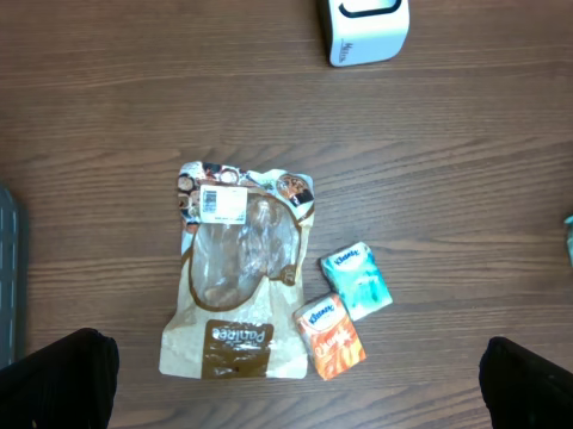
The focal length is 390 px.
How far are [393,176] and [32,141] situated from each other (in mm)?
417

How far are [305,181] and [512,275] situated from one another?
27.1 cm

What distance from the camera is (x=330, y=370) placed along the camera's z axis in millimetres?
398

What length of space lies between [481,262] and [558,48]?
12.09 inches

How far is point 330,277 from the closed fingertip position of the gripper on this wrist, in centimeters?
32.6

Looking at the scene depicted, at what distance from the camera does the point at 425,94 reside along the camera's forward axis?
476 mm

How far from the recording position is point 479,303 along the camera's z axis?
1.452 ft

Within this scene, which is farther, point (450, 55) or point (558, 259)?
point (450, 55)

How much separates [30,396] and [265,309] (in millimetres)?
338

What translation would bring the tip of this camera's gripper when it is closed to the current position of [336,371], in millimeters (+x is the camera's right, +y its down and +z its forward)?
(49, 128, 303)

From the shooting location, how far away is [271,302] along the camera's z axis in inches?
15.92

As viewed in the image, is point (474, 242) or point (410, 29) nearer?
point (474, 242)

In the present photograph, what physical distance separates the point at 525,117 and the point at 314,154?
10.83 inches

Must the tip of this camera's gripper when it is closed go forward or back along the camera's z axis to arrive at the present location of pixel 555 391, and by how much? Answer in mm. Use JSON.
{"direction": "back", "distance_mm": 27}

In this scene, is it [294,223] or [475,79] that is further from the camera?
[475,79]

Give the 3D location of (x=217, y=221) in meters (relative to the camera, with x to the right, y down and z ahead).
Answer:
(-0.072, 0.007, 0.412)

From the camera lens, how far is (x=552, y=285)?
450 millimetres

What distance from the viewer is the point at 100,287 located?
426 mm

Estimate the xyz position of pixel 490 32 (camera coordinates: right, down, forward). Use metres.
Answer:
(0.265, -0.237, 0.493)

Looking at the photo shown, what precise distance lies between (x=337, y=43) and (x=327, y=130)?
3.81 inches

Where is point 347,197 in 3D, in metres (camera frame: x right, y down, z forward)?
(0.072, -0.020, 0.453)

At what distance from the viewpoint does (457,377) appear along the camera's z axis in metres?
0.430

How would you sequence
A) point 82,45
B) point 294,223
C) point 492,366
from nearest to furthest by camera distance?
point 492,366 < point 294,223 < point 82,45

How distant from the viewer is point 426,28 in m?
0.489

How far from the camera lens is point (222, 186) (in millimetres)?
416

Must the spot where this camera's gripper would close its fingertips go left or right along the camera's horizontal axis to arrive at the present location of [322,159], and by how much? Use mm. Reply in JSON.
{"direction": "right", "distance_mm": 41}

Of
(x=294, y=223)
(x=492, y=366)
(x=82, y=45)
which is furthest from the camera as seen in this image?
(x=82, y=45)
